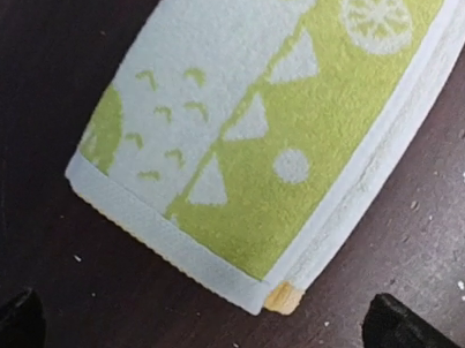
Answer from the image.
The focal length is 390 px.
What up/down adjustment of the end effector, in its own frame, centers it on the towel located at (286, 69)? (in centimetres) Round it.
up by 4 cm
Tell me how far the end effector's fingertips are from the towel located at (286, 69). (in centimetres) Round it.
roughly 11 cm
